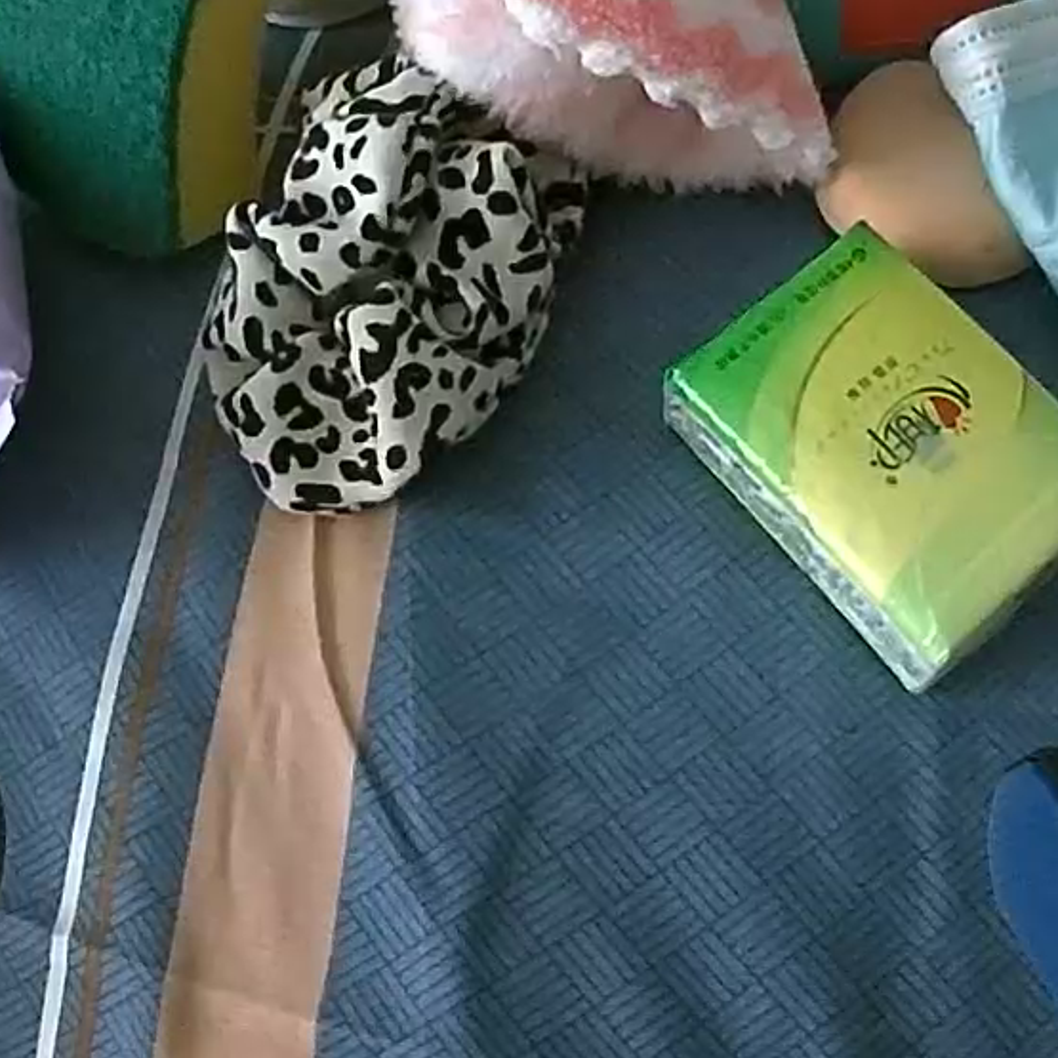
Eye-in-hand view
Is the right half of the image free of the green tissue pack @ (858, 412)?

No

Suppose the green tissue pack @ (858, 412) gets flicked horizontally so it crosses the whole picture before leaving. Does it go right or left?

Left

